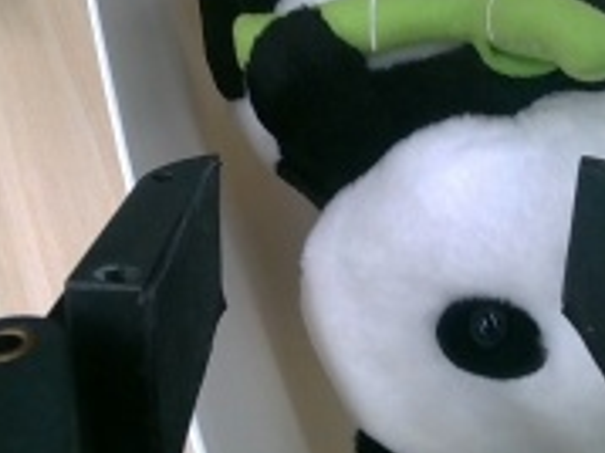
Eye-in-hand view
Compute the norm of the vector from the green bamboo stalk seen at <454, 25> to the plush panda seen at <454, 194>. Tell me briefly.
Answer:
Just about 1.9 inches.
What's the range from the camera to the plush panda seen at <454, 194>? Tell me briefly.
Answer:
Around 7.5 inches.
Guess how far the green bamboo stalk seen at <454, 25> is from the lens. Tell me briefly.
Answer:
I'd estimate 7.8 inches.
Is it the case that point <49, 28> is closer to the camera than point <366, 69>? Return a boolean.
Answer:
False
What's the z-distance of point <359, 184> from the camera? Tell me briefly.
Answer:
Depth: 8.6 inches.
